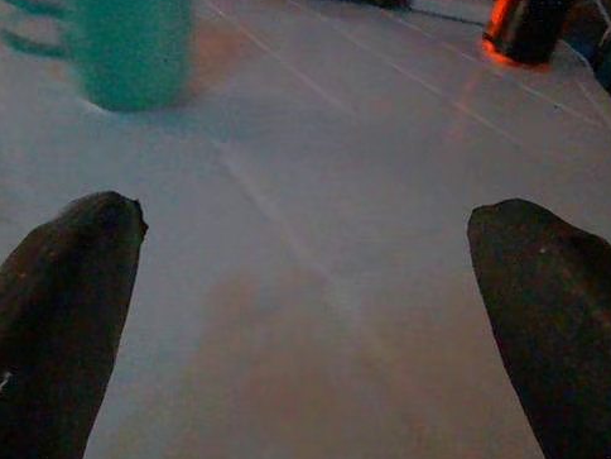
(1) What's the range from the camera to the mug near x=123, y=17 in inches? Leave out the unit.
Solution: 10.2
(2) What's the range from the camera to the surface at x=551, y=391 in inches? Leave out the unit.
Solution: 3.0
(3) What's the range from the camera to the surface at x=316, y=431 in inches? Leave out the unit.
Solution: 6.1
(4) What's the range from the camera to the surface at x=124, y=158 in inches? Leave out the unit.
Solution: 10.3
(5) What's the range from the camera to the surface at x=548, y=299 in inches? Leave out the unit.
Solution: 3.0
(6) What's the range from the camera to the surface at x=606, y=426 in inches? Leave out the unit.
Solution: 2.6
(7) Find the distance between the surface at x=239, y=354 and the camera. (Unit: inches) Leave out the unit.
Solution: 6.8
